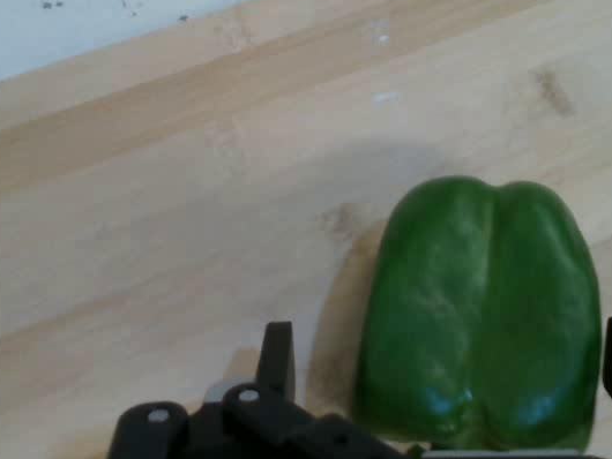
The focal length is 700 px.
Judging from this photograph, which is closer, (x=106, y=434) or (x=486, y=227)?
(x=486, y=227)

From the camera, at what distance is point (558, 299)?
0.608 feet

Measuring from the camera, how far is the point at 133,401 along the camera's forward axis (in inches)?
9.30

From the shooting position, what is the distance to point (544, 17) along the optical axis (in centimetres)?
28.7

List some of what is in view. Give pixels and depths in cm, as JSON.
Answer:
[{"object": "pepper", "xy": [482, 313], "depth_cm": 18.6}]

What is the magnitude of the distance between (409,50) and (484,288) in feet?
0.42

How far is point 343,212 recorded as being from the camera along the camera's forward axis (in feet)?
0.85

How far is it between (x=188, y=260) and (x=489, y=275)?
0.11 metres

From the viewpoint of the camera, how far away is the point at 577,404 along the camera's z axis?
177 millimetres

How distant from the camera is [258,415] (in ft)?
0.40

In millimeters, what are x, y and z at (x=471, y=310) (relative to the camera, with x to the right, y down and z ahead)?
(44, 22, 186)

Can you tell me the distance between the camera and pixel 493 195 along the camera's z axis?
0.20 m

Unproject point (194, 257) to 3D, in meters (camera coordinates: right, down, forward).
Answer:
(-0.040, 0.010, 0.251)

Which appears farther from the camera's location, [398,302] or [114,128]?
[114,128]

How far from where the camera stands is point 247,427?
12.0 cm

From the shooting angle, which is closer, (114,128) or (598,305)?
(598,305)

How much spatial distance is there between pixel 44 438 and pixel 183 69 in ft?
0.47

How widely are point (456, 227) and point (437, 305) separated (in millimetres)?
24
